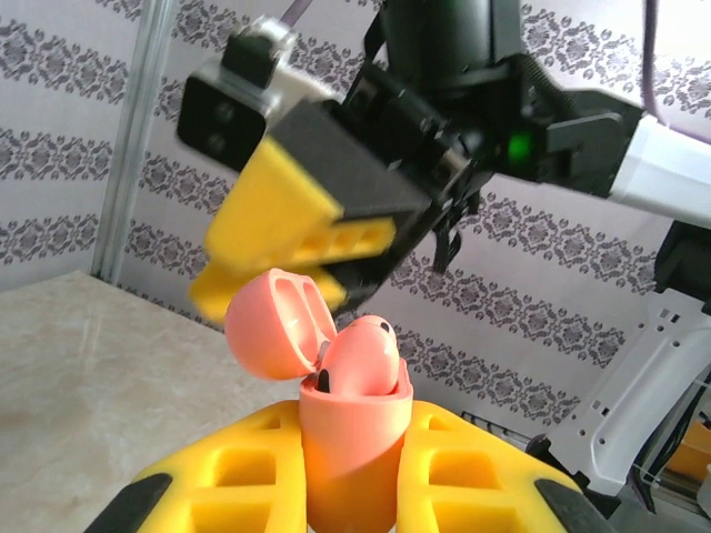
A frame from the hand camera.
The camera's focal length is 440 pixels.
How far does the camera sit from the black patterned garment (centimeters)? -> I'd need a view that shows the black patterned garment, and this one doesn't.
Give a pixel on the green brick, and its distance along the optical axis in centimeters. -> I can't see the green brick here.
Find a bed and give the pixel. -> I don't see a bed.
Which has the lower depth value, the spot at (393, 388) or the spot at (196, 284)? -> The spot at (393, 388).
